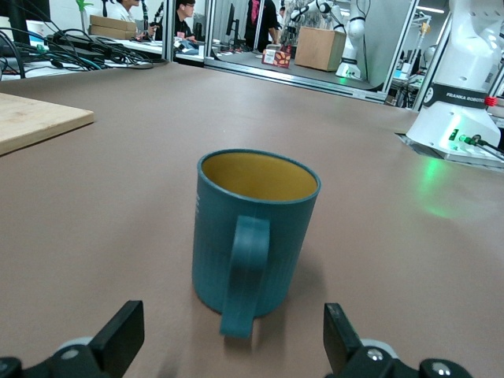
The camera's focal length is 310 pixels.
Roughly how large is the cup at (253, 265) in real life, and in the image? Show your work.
Actual size ~ 12.7 cm
Edge pixels: (250, 334), (260, 151)
Apparent size = sqrt((260 - 250)**2 + (334 - 151)**2) = 183 px
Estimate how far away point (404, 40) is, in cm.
185.5
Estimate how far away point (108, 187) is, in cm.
33.3
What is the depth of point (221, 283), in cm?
19.3
